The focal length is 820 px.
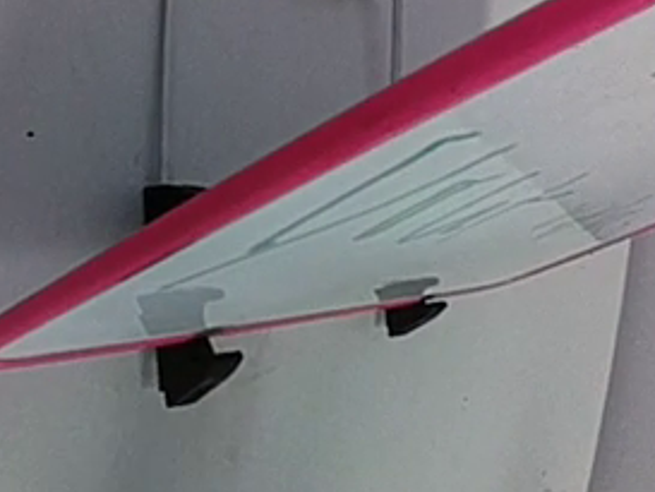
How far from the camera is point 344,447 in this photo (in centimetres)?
38.8

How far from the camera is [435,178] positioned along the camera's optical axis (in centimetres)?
15.4

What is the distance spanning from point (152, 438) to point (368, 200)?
16.6 centimetres

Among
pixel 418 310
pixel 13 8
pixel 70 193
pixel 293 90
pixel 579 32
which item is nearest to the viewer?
pixel 579 32

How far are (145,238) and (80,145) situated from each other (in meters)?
0.12

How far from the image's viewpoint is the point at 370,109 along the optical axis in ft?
0.39

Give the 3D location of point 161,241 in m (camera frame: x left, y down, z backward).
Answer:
(0.029, -0.001, -0.144)

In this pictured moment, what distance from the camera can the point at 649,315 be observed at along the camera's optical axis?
0.84 metres

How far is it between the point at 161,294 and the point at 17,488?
105mm

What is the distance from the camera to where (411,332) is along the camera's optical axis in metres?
0.44

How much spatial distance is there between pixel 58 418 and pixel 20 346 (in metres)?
0.07

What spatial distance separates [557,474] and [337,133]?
0.62m

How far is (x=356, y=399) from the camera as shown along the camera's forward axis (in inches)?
15.61

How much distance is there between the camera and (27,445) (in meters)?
0.24

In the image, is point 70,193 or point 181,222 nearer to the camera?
point 181,222

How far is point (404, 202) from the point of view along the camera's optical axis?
166 mm

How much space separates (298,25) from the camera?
13.62 inches

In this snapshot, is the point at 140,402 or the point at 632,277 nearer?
the point at 140,402

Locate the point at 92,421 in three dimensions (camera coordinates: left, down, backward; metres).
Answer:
(0.078, 0.058, -0.259)

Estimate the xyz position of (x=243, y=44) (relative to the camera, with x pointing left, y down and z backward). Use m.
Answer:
(0.033, -0.080, -0.317)

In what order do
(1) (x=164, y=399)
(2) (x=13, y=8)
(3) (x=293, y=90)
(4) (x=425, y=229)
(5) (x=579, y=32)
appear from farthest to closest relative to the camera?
(3) (x=293, y=90)
(1) (x=164, y=399)
(2) (x=13, y=8)
(4) (x=425, y=229)
(5) (x=579, y=32)

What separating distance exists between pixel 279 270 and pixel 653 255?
767 millimetres

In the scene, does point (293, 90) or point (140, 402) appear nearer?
point (140, 402)
